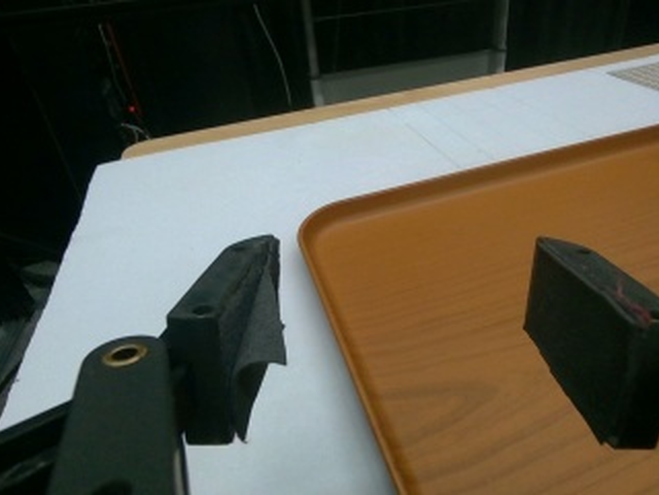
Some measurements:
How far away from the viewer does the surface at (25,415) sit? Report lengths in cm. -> The depth is 20.4 cm.
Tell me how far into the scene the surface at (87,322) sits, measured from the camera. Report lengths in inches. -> It's roughly 9.8 in from the lens.
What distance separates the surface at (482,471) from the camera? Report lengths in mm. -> Maybe 149 mm.
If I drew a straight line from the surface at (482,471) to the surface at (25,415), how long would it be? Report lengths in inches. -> Straight line: 7.6 in.
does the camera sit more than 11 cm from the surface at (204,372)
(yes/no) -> no
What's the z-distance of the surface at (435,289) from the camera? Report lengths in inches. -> I'd say 8.8 in.
